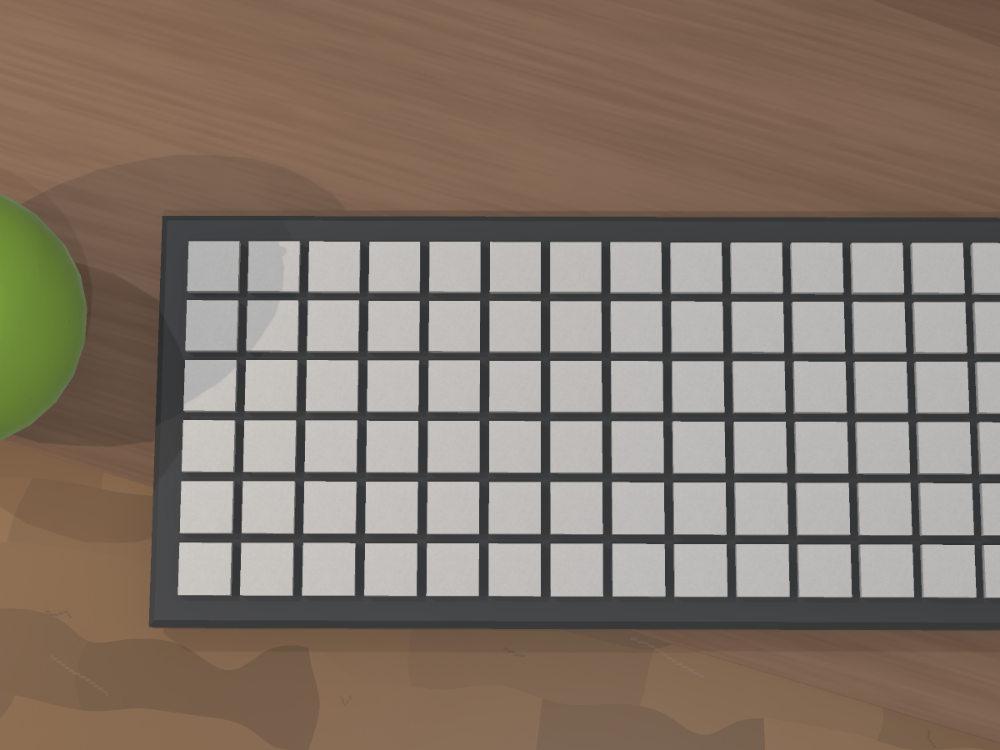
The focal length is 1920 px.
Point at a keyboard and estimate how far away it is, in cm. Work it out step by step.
Location: (577, 423)
Edges: (574, 628), (575, 216)
Span in pixels = √((575 − 574)² + (628 − 216)²) = 412 px
True span ≈ 13.0 cm
Depth = focal length × true span ÷ span in pixels = 1920 × 13.0 ÷ 412 = 60.6 cm
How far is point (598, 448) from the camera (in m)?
0.593
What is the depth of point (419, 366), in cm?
60.1
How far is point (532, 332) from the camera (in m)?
0.600
